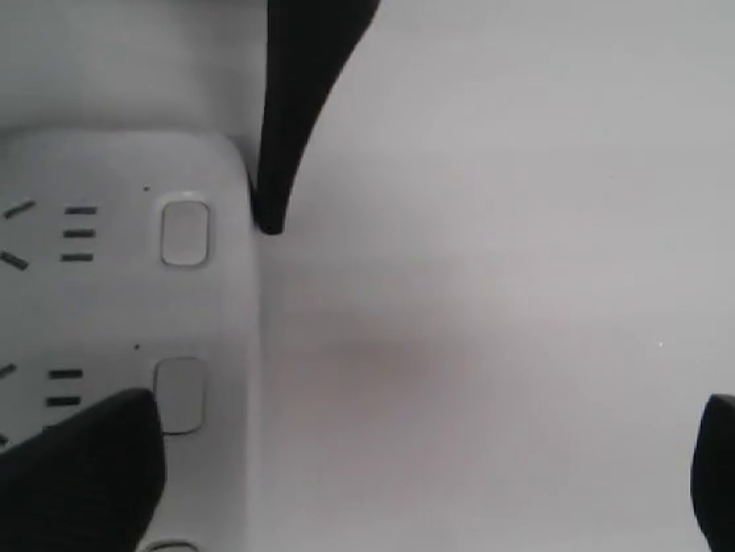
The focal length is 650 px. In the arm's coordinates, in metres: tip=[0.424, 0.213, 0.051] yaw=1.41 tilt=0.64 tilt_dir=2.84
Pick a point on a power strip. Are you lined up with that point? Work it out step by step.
Power strip: at (129, 277)
Spot straight below the gripper: (394, 473)
Error right in the image ≈ -0.070 m
Error up in the image ≈ 0.045 m
Image right, in the arm's axes = (cos(yaw), sin(yaw)) = (cos(1.41), sin(1.41)) = (0.160, 0.987)
Image up, in the arm's axes = (-sin(yaw), cos(yaw)) = (-0.987, 0.160)
Move = error right × image right + error up × image up = -0.070 × (0.160, 0.987) + 0.045 × (-0.987, 0.160) = (-0.056, -0.062) m
New position = tip + move = (0.424, 0.213) + (-0.056, -0.062) = (0.368, 0.151) m
Length of the move = √((-0.056)² + (-0.062)²) = 0.084 m
Lined up (within 0.02 m)? 0.084 ≥ 0.02, so no
